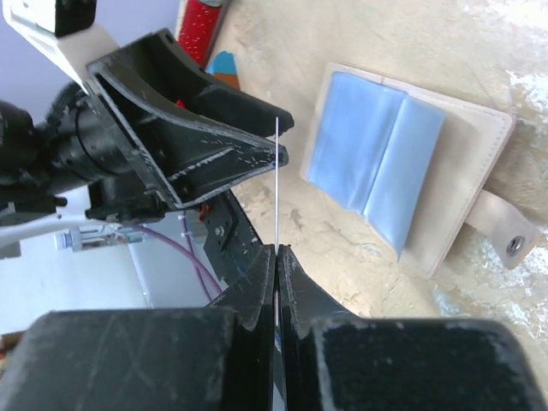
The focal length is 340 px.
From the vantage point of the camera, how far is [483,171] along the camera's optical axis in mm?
194

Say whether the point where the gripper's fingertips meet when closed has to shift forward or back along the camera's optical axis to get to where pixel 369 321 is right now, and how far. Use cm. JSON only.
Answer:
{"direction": "back", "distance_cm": 11.6}

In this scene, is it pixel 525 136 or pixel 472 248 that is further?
pixel 472 248

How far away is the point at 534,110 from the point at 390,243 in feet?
0.36

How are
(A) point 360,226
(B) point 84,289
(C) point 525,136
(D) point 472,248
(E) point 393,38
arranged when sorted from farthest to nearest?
(B) point 84,289 → (A) point 360,226 → (E) point 393,38 → (D) point 472,248 → (C) point 525,136

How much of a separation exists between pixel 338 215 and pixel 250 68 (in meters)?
0.20

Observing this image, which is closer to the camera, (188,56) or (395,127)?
(395,127)

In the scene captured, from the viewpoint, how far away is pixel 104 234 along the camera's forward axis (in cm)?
72.7

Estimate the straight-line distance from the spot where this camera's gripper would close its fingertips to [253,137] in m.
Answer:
0.09

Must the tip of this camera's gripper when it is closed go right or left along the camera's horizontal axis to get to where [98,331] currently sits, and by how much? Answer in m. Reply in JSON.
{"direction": "left", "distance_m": 0.017}

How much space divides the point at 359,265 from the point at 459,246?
0.09m

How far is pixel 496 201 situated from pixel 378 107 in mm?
96

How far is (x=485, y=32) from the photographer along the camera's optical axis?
18.5 centimetres

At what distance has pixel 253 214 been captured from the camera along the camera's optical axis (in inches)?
16.16

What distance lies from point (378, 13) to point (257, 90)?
0.16m

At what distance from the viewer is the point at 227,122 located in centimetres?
25.8

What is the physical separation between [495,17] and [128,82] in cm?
20.4

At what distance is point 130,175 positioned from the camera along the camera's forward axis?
1.287 feet

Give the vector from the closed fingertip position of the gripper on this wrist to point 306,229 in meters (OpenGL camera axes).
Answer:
(0.027, -0.001, -0.182)

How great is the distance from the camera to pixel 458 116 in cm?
20.2

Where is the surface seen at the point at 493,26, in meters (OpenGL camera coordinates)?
(0.116, 0.100, -0.182)

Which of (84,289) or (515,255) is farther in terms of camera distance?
(84,289)

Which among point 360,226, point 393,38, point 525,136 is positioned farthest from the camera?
point 360,226

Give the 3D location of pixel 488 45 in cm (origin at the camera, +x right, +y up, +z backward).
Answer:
(11.5, 9.2, -18.5)

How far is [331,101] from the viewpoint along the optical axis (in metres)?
0.27

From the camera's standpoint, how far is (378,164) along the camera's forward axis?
241 millimetres

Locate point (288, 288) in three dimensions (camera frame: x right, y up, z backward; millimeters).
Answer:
(2, -21, -92)
